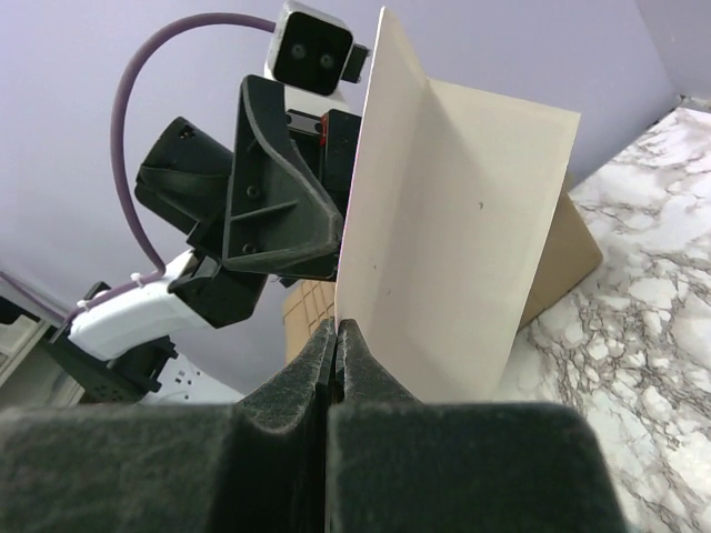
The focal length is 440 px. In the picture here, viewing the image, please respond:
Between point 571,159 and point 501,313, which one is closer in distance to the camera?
point 501,313

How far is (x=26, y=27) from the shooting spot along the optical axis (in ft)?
1.94

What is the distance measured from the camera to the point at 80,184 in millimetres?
699

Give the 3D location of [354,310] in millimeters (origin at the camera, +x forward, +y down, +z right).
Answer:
(159, 15, -1)

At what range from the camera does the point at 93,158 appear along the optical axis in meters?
0.68

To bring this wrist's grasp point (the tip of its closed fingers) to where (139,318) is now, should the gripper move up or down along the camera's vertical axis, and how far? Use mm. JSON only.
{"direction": "down", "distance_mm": 28}

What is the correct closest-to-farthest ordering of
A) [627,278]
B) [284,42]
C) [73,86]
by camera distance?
1. [284,42]
2. [627,278]
3. [73,86]

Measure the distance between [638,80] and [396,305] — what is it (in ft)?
2.53

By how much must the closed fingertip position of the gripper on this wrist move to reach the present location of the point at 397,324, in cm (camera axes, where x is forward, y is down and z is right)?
(3.6, 0.4, 2.2)

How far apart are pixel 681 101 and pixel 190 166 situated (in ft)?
2.69

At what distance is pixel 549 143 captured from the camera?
0.17 m

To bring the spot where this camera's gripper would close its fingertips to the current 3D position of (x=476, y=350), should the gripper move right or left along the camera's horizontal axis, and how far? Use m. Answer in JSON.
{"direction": "right", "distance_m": 0.057}

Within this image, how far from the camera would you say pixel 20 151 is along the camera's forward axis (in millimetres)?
665

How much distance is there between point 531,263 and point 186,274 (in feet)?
0.98

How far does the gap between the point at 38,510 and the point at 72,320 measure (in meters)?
0.53

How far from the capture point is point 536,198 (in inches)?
7.01

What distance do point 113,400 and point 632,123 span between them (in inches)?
35.32

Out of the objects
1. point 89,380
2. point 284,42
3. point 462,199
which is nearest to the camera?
point 462,199

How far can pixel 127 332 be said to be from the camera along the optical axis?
17.46 inches

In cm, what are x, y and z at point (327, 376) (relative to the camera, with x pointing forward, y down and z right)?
(9.5, 2.3, -0.7)

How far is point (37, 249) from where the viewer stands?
2.442 feet

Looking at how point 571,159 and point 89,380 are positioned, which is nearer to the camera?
point 89,380

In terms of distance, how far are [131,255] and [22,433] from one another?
829 millimetres

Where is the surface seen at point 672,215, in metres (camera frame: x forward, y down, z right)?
(0.573, -0.071, 0.418)

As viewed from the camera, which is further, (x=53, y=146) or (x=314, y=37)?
(x=53, y=146)

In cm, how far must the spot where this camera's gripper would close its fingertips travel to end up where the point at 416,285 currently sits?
5.0

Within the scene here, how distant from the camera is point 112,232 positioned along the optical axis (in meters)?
0.74
